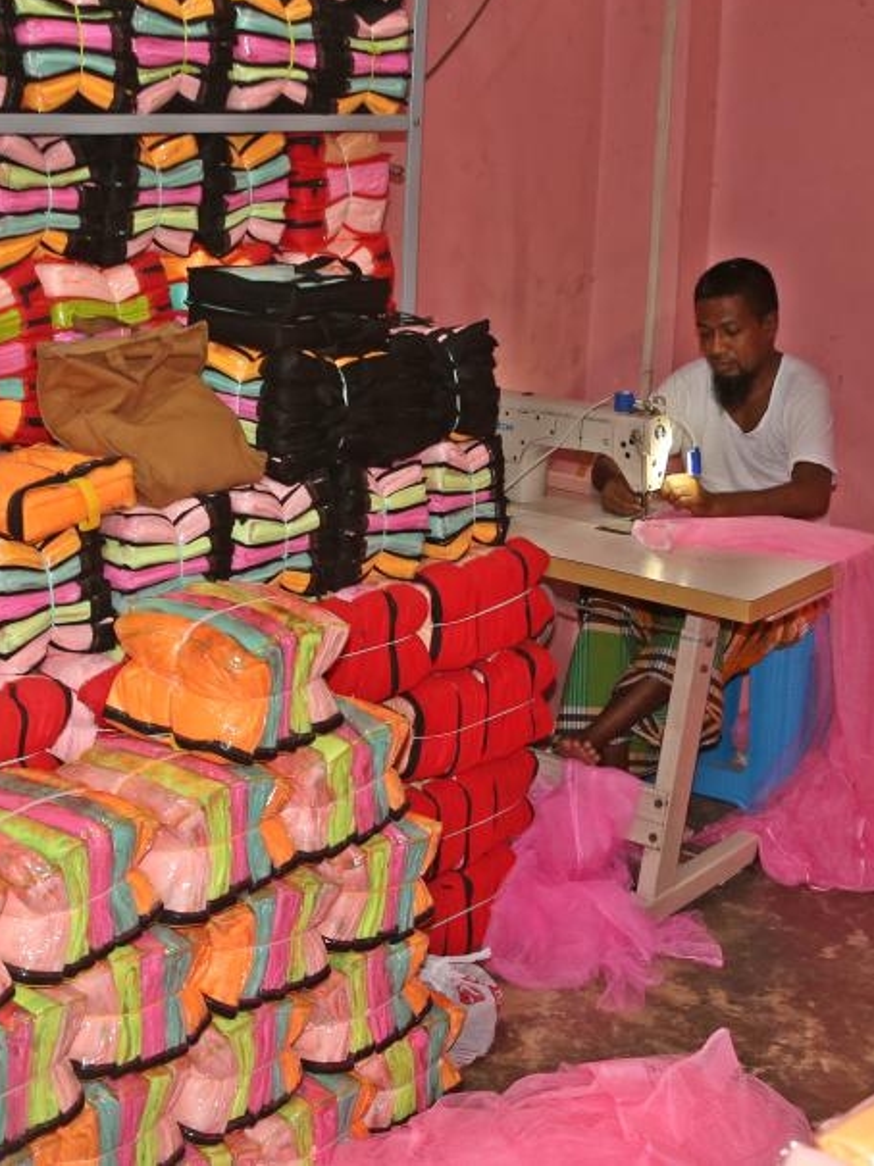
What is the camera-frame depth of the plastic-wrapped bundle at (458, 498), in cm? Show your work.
Edge pixels: (458, 438), (458, 557)
Real span parallel to the image plane ≈ 28.4 cm
Span in the image = 557 − 438 = 119 px
Focal length ≈ 1600 px
Distance from the camera = focal length × real span ÷ span in the image = 1600 × 28.4 ÷ 119 = 381.8 cm
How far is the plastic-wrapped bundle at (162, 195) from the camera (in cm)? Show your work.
Edge pixels: (175, 136), (168, 253)
Real span parallel to the image plane ≈ 25.9 cm
Span in the image = √((175 − 168)² + (253 − 136)²) = 117 px
Distance from the camera = focal length × real span ÷ span in the image = 1600 × 25.9 ÷ 117 = 354.2 cm
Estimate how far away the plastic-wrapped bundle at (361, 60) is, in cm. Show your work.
Edge pixels: (351, 8), (351, 115)
Real span parallel to the image plane ≈ 25.5 cm
Span in the image = 115 − 8 = 107 px
Distance from the camera = focal length × real span ÷ span in the image = 1600 × 25.5 ÷ 107 = 381.3 cm
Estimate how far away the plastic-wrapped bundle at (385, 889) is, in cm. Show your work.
Edge pixels: (402, 816), (402, 935)
Real span parallel to the image plane ≈ 23.9 cm
Span in the image = 935 − 816 = 119 px
Distance from the camera = focal length × real span ÷ span in the image = 1600 × 23.9 ÷ 119 = 321.3 cm
